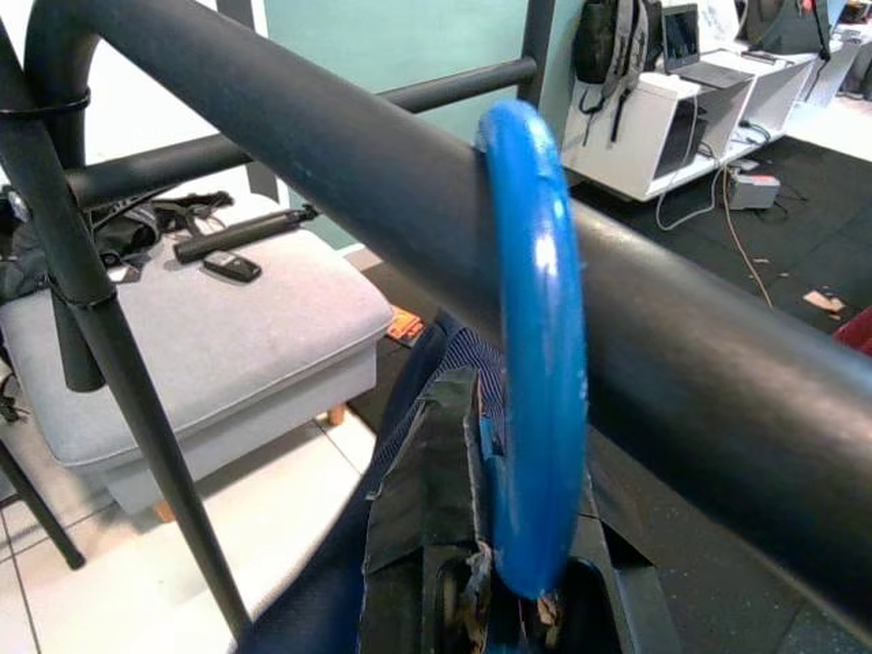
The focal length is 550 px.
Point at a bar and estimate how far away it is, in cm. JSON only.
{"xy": [733, 401], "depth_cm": 6.4}
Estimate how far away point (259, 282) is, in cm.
93.3
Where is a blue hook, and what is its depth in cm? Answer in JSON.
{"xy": [537, 473], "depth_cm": 5.9}
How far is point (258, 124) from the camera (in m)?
0.11
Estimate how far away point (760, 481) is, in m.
0.07
